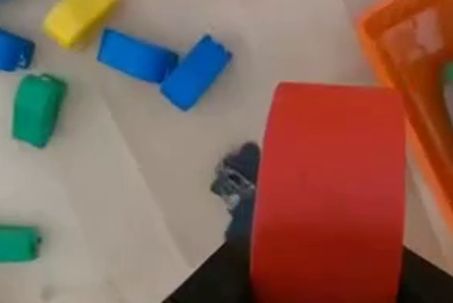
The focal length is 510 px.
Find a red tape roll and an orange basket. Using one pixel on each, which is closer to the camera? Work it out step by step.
Red tape roll: pixel (328, 214), depth ≈ 8.1 cm
Orange basket: pixel (447, 16), depth ≈ 25.6 cm
Compare the depths: 8.1 < 25.6
Closer to the camera: red tape roll
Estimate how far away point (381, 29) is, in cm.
25.0
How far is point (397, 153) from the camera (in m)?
0.084
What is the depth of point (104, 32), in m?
0.260
